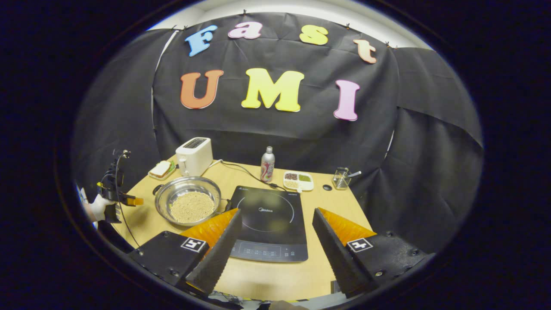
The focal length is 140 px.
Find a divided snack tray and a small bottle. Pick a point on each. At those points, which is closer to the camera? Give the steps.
Divided snack tray: pixel (295, 179), depth ≈ 74.1 cm
Small bottle: pixel (268, 158), depth ≈ 65.4 cm
Depths: 65.4 < 74.1
Answer: small bottle
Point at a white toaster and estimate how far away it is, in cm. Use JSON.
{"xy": [194, 152], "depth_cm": 59.0}
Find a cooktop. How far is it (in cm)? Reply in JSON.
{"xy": [270, 241], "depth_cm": 33.8}
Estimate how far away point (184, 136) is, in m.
0.866
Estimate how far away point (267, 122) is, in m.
0.845
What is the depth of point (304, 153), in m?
0.910
